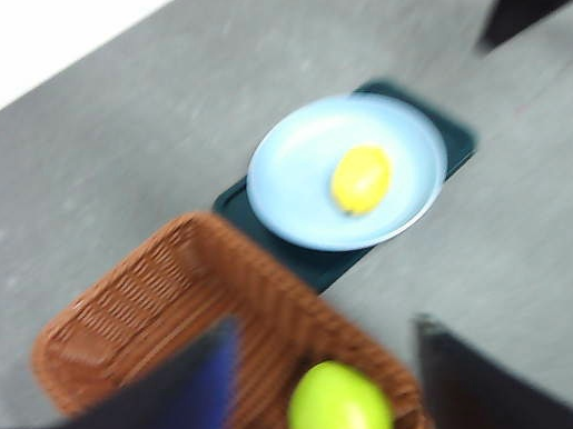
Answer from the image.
Question: Which word should go in the gap of 'in real life, the lemon is ___ than the round light blue plate near <296, 159>', bigger or smaller? Answer in JSON.
Answer: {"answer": "smaller"}

Question: When packing a bag, which of the lemon or the round light blue plate near <296, 159> is the less bulky item to fit in? Answer in JSON.
Answer: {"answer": "the lemon"}

